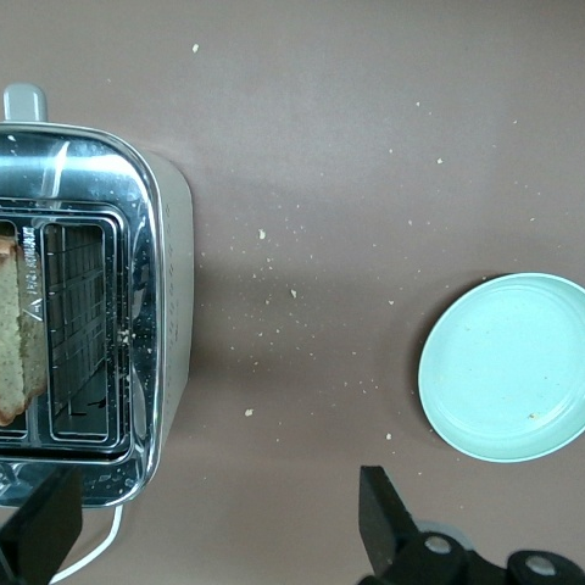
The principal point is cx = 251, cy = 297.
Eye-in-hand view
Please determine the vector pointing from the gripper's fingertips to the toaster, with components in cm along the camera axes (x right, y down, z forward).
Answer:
[-8.0, -11.4, 10.8]
